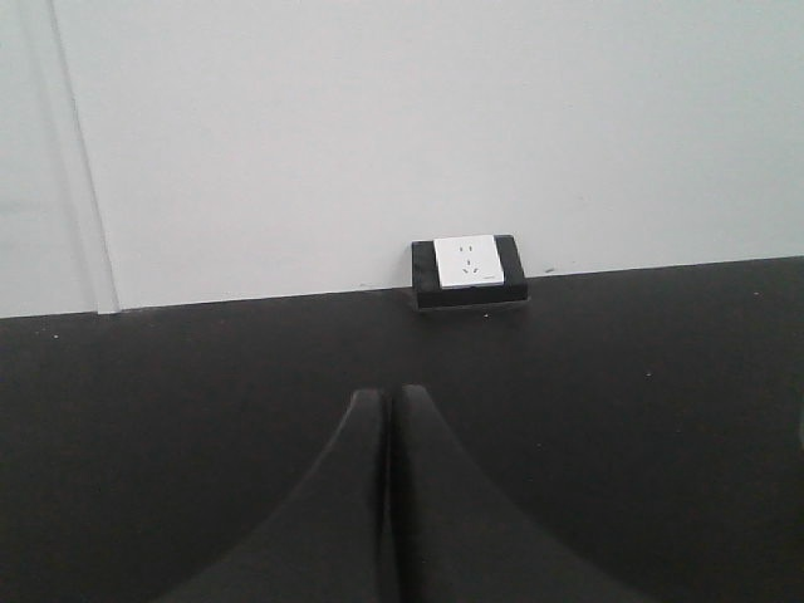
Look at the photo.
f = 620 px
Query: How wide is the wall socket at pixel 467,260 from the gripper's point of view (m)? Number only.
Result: 0.083
